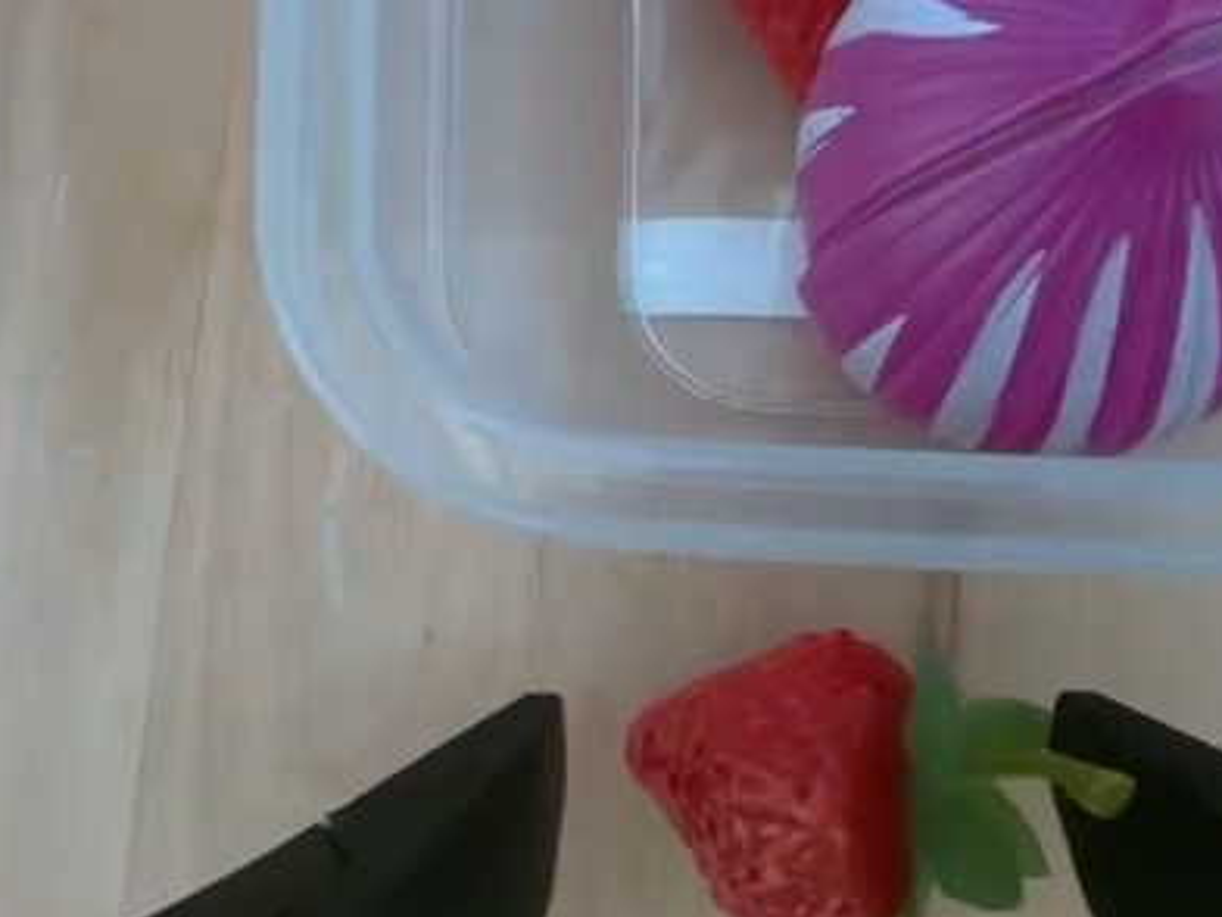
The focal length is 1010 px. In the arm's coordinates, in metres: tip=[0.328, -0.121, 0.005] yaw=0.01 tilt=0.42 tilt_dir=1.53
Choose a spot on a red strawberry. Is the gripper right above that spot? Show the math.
Red strawberry: at (768, 747)
Where the gripper would land: (818, 746)
Error right in the picture ≈ -0.006 m
Error up in the picture ≈ 0.001 m
Picture right, in the arm's axes = (cos(yaw), sin(yaw)) = (cos(0.01), sin(0.01)) = (1.000, 0.010)
Picture up, in the arm's axes = (-sin(yaw), cos(yaw)) = (-0.010, 1.000)
Move = error right · picture right + error up · picture up = -0.006 · (1.000, 0.010) + 0.001 · (-0.010, 1.000) = (-0.006, 0.001) m
New position = tip + move = (0.328, -0.121) + (-0.006, 0.001) = (0.322, -0.120) m
Distance to move = √((-0.006)² + 0.001²) = 0.006 m
Lined up (within 0.02 m)? 0.006 < 0.02, so yes
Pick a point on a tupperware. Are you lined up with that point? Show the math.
Tupperware: at (534, 244)
Where the gripper would land: (818, 746)
Error right in the picture ≈ -0.033 m
Error up in the picture ≈ 0.061 m
Picture right, in the arm's axes = (cos(yaw), sin(yaw)) = (cos(0.01), sin(0.01)) = (1.000, 0.010)
Picture up, in the arm's axes = (-sin(yaw), cos(yaw)) = (-0.010, 1.000)
Move = error right · picture right + error up · picture up = -0.033 · (1.000, 0.010) + 0.061 · (-0.010, 1.000) = (-0.034, 0.061) m
New position = tip + move = (0.328, -0.121) + (-0.034, 0.061) = (0.294, -0.060) m
Distance to move = √((-0.034)² + 0.061²) = 0.070 m
Lined up (within 0.02 m)? 0.070 ≥ 0.02, so no
